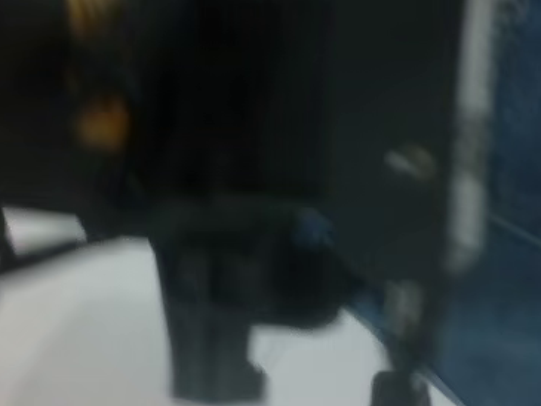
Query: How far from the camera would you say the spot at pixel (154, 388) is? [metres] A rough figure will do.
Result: Approximately 0.46 m.
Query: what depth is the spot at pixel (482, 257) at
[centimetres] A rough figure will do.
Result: Its depth is about 31 cm.
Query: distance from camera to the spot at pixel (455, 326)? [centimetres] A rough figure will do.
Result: It's about 32 cm away.
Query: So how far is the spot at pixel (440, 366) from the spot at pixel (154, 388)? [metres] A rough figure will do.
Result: Approximately 0.19 m.
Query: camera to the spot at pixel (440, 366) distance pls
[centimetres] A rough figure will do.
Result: Around 32 cm.
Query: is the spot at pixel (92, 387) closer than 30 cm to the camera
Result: no
